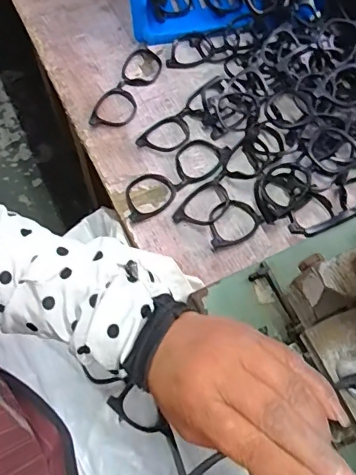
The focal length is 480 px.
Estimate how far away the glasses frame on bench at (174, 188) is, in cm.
54.2
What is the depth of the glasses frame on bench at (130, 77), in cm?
60.6
